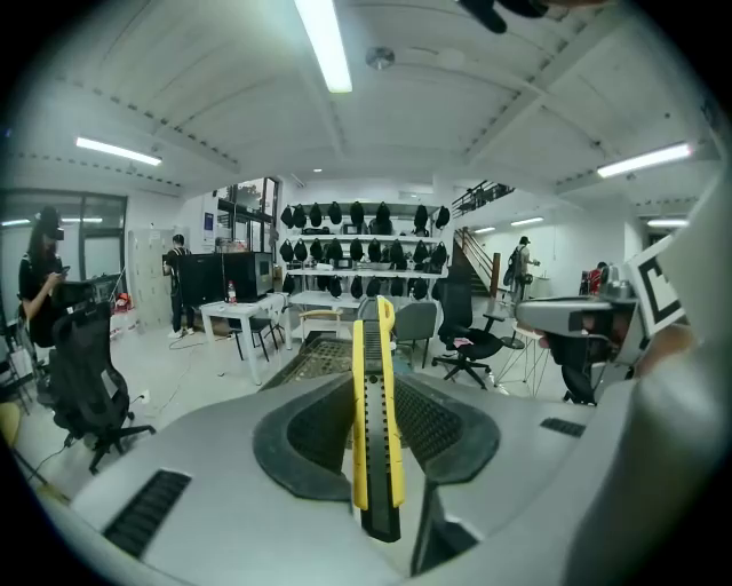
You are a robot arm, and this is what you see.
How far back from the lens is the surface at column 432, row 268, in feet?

6.3

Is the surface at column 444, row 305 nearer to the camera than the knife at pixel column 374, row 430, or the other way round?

knife at pixel column 374, row 430

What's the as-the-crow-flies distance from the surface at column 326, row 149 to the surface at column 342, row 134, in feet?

1.4

